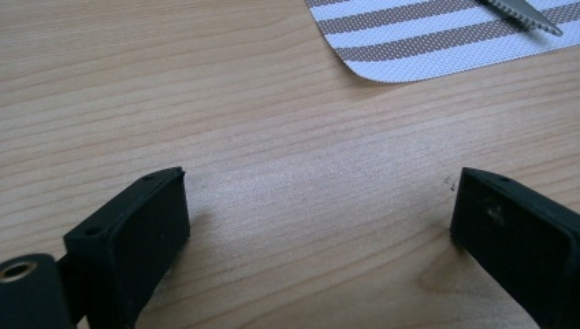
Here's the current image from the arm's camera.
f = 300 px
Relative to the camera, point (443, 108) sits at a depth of 12.2 cm.
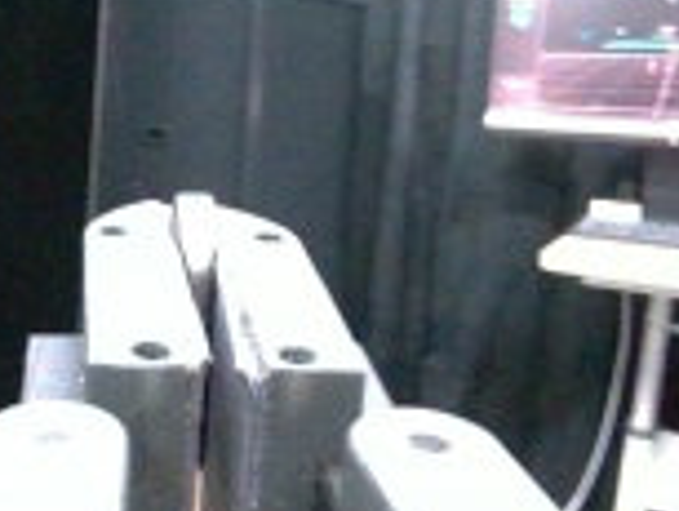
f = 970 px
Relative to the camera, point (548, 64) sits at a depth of 179.8 cm.
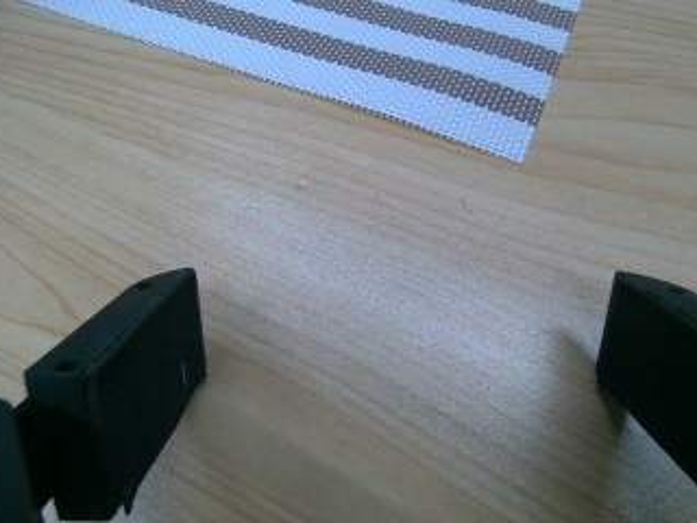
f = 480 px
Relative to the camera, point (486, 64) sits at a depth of 14.4 cm.
